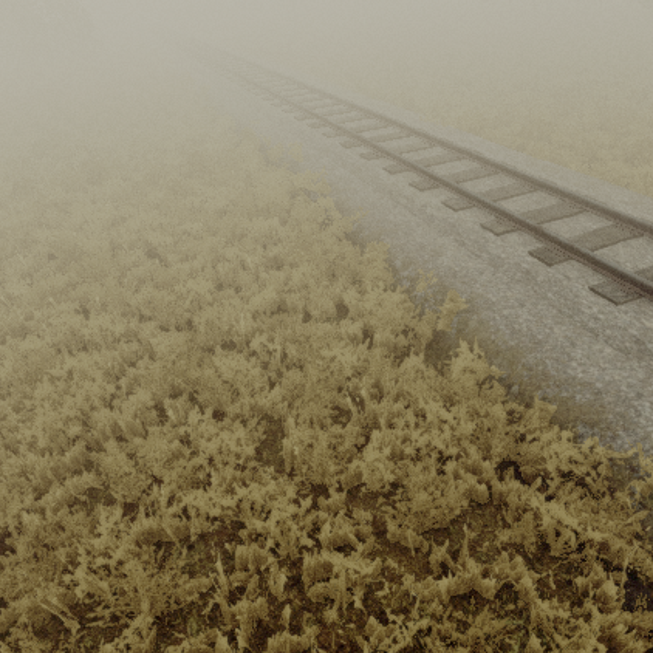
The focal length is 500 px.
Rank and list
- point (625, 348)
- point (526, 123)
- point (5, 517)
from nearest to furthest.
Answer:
point (5, 517), point (625, 348), point (526, 123)

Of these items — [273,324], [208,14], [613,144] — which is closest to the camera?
[273,324]

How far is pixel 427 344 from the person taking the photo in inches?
283

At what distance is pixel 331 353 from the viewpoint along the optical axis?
6467mm

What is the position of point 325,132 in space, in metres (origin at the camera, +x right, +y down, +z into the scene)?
(-0.01, -5.68, 14.27)

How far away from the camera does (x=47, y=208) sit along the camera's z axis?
11887 millimetres

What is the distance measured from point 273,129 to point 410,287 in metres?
10.1

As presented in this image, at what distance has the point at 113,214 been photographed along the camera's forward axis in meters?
11.5

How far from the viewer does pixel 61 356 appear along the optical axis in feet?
22.1

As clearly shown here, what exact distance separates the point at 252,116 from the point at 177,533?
15550 millimetres

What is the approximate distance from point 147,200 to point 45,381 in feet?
21.1

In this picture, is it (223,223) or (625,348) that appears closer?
(625,348)

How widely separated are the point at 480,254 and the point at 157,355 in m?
5.31

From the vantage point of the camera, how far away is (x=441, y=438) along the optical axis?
521cm

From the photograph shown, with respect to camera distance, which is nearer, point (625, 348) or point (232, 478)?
point (232, 478)

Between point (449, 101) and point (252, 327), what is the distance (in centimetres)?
1391

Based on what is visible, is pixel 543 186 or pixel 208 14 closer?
pixel 543 186

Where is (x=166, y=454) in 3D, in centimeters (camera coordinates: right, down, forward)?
(-178, 141, 561)

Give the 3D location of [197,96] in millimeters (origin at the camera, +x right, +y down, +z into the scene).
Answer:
(-5207, -9332, 19941)

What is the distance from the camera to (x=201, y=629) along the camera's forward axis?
14.3 feet

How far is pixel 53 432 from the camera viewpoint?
5.83m
